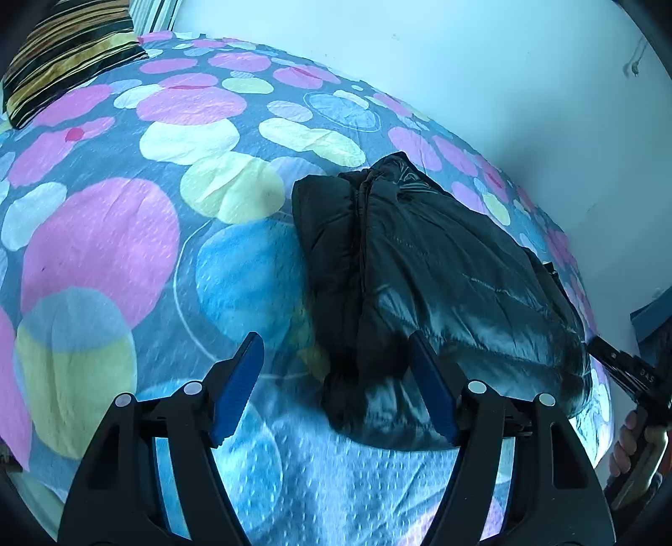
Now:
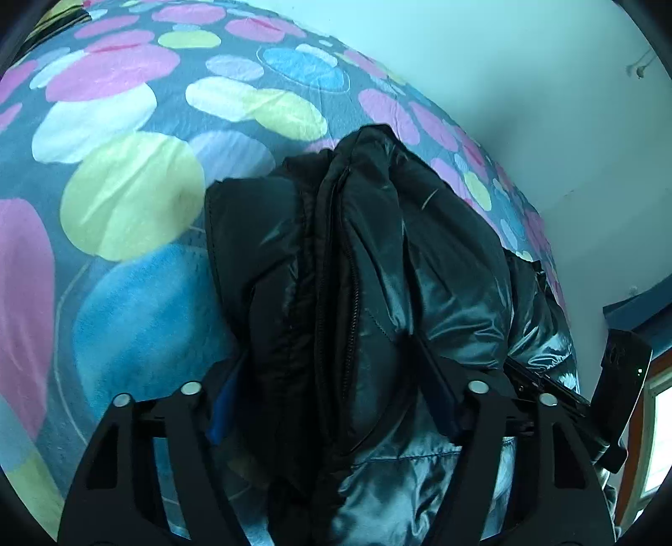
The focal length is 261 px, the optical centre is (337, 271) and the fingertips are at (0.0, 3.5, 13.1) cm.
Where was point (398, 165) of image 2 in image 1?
[409, 180]
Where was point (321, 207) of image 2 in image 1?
[361, 196]
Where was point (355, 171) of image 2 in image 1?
[384, 179]
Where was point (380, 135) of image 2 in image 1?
[398, 158]
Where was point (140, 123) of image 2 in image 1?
[231, 146]
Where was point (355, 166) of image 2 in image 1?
[381, 176]
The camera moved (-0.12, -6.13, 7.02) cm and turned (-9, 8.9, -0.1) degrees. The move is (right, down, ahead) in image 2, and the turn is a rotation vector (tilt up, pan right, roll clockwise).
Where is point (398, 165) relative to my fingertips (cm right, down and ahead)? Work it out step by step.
Same point in image 1: (409, 180)
Lens distortion: too large to triangulate
Depth ≈ 16.3 cm
Right of the camera ≈ 4.2 cm
Down from the camera ≈ -7.2 cm
From the fingertips = (right, down, depth) - fingertips = (4.2, -7.2, 16.3) - (0.0, 3.5, 13.1) = (4.2, -10.7, 3.2) cm
Would the fingertips close on that exact spot? no
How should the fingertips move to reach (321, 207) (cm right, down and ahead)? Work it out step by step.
Same point in image 1: (361, 196)
Lens distortion: small
Without the rotation = (361, 196) rotated by (9, -8.9, 0.1) degrees = (321, 149)
Shift in y = 149 - 207 = -58 px
Pixels from centre = 149 - 271 = -122 px
Depth = (focal length * move down - pixels from centre * move ahead) / shift = (261 * (-6.13) - (-122) * 7.02) / (-58) = (-1599.93 - (-856.44)) / (-58) = -743.49 / (-58) = 12.8 cm
Right of the camera = (x - centre x) * depth / focal length = (321 - 337) * 12.8 / 261 = -0.8 cm
Down from the camera = (y - centre y) * depth / focal length = (207 - 271) * 12.8 / 261 = -3.1 cm
From the fingertips = (right, down, depth) - fingertips = (-0.8, -3.1, 12.8) - (0.0, 3.5, 13.1) = (-0.8, -6.6, -0.3) cm
Would the fingertips close on that exact spot? no
